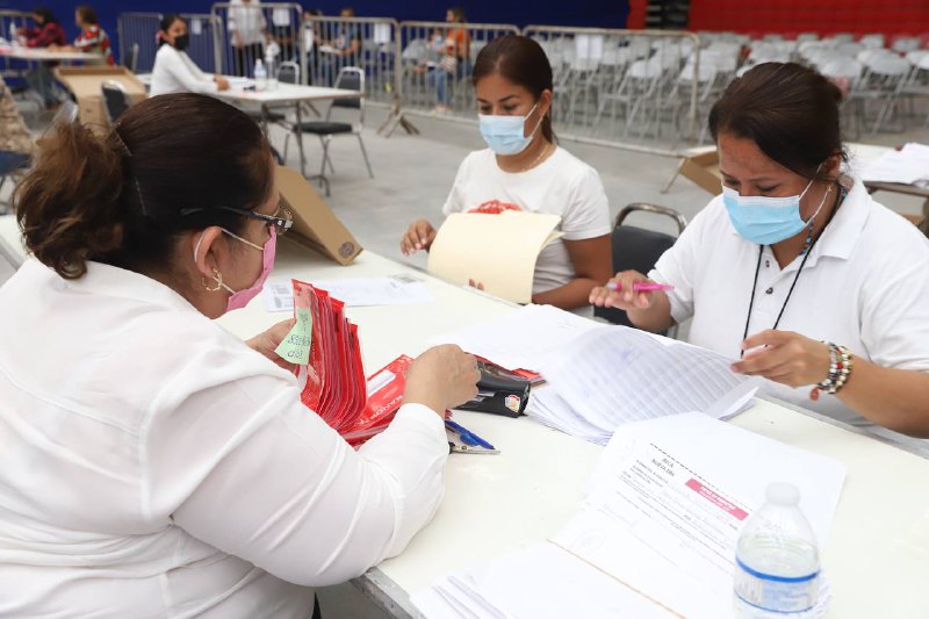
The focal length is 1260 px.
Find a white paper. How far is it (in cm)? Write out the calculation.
Position in the image: (690, 505)
Endpoints: (553, 540), (843, 466)
Span in pixels = √((843 - 553)² + (540 - 466)²) = 299 px
Physical span ≈ 33.4 cm
Distance from the camera = focal length · physical span / span in pixels = 1260 · 33.4 / 299 = 140.7 cm
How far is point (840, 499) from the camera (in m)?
1.441
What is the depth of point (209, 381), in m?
1.226
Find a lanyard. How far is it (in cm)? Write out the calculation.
Position in the image: (794, 278)
Endpoints: (739, 357), (845, 192)
Span in pixels = √((845 - 739)² + (357 - 192)²) = 196 px
Physical span ≈ 27.3 cm
Distance from the camera = focal length · physical span / span in pixels = 1260 · 27.3 / 196 = 175.5 cm
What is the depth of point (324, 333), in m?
1.541
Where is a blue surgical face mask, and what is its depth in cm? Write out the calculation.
Position in the image: (767, 215)
Endpoints: (726, 210), (815, 217)
Span in pixels = √((815 - 726)² + (217 - 210)²) = 89 px
Physical span ≈ 12.5 cm
Distance from the camera = focal length · physical span / span in pixels = 1260 · 12.5 / 89 = 177.0 cm
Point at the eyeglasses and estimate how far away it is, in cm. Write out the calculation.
Position in the image: (269, 220)
Endpoints: (181, 209), (293, 221)
Span in pixels = √((293 - 181)² + (221 - 209)²) = 113 px
Physical span ≈ 12.7 cm
Distance from the camera = focal length · physical span / span in pixels = 1260 · 12.7 / 113 = 141.6 cm
